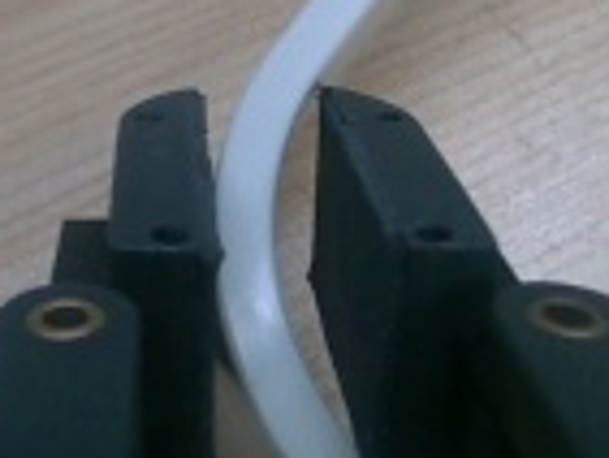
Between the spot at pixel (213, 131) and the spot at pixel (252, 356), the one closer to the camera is the spot at pixel (252, 356).
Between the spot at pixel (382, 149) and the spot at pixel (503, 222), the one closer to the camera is the spot at pixel (382, 149).
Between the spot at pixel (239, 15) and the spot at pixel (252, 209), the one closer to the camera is the spot at pixel (252, 209).
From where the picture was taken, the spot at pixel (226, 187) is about 0.094 m away.
